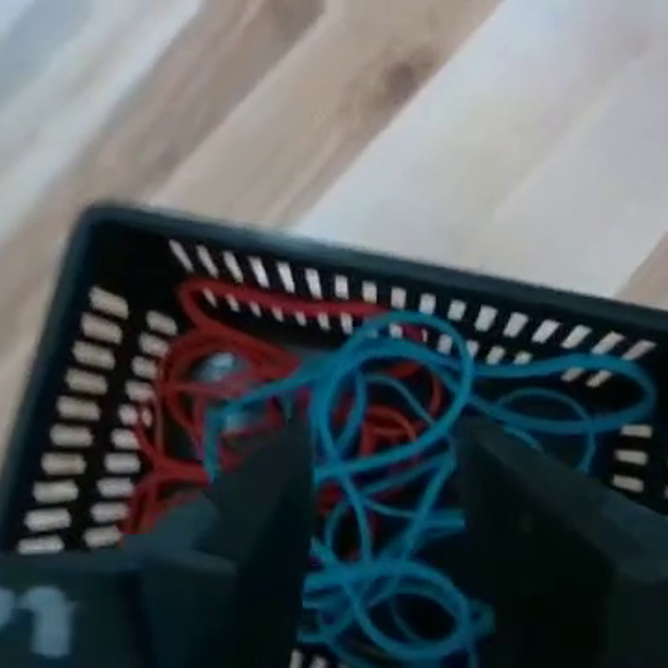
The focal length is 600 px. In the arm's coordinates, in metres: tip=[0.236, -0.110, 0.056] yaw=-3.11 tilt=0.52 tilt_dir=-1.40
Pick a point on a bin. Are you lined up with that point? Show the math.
Bin: pixel (112, 353)
Spot straight below the gripper: (390, 443)
Error right in the picture ≈ -0.071 m
Error up in the picture ≈ 0.023 m
Picture right, in the arm's axes = (cos(yaw), sin(yaw)) = (cos(-3.11), sin(-3.11)) = (-1.000, -0.032)
Picture up, in the arm's axes = (-sin(yaw), cos(yaw)) = (0.032, -1.000)
Move = error right × picture right + error up × picture up = -0.071 × (-1.000, -0.032) + 0.023 × (0.032, -1.000) = (0.072, -0.021) m
New position = tip + move = (0.236, -0.110) + (0.072, -0.021) = (0.308, -0.131) m
Length of the move = √(0.072² + (-0.021)²) = 0.075 m
Lined up (within 0.02 m)? 0.075 ≥ 0.02, so no
